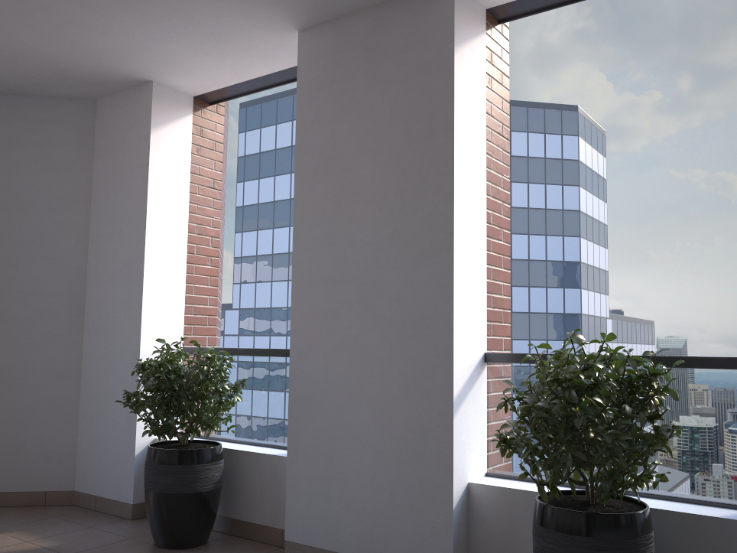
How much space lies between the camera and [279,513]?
150 inches

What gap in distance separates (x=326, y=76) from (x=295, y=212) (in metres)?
0.76

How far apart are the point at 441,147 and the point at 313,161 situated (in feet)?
2.60

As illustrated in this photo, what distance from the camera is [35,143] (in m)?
4.88

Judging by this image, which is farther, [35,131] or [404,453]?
[35,131]

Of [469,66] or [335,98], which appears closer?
[469,66]

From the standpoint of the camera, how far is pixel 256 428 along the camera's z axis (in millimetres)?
4233

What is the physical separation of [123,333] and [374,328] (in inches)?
80.6

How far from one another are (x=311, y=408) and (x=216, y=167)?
2274mm

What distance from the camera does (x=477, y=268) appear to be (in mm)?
3352

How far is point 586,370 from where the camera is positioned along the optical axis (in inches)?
99.7

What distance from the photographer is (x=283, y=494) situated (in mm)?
3806

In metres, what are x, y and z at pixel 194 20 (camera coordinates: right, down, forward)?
(-0.96, -1.41, 3.75)

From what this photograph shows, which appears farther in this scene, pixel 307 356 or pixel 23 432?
pixel 23 432

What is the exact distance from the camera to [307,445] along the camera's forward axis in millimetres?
3547

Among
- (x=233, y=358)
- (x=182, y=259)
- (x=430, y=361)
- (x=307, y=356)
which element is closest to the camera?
(x=430, y=361)

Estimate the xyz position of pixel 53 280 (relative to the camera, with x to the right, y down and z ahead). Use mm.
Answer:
(-2233, 27, 4808)

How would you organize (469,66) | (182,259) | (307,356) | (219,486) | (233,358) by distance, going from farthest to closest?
1. (182,259)
2. (233,358)
3. (219,486)
4. (307,356)
5. (469,66)

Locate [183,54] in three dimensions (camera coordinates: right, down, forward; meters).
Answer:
(-1.14, -1.37, 4.19)

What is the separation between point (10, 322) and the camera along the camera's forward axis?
4.73 meters

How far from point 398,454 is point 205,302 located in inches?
87.8

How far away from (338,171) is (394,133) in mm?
380

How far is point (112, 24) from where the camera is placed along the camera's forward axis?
12.5 feet
